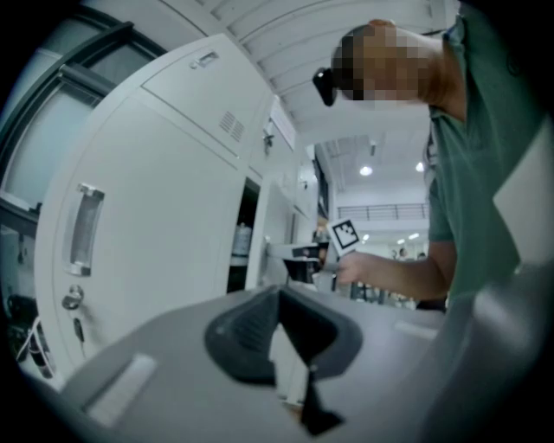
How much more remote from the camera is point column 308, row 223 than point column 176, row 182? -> 55 cm
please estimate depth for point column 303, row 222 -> 63 cm
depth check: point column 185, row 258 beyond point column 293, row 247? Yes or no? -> no
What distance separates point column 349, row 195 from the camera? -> 592 cm
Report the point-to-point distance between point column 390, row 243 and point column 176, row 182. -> 703 cm
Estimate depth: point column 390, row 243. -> 475 cm
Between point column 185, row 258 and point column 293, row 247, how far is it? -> 19 cm
